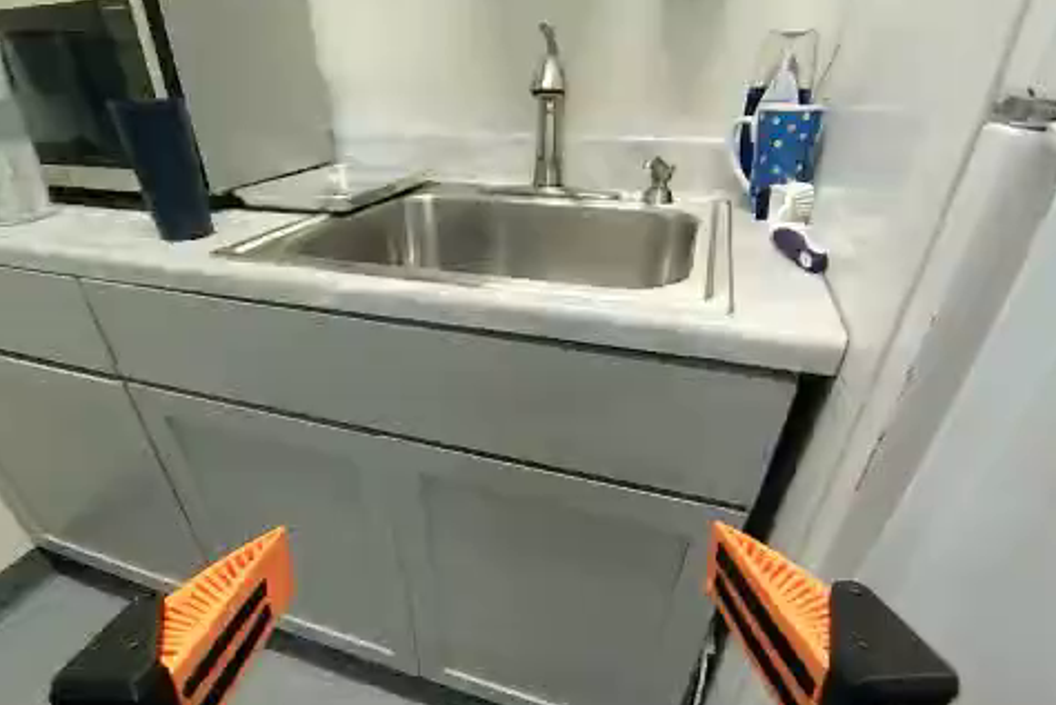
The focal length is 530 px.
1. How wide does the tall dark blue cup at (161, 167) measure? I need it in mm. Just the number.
80
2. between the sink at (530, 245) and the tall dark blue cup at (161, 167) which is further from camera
sink
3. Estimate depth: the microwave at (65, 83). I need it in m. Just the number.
0.791
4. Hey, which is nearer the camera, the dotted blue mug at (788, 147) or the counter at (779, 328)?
counter
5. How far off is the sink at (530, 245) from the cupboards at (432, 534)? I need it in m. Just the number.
0.545
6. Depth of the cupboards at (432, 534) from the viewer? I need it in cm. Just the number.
76.5
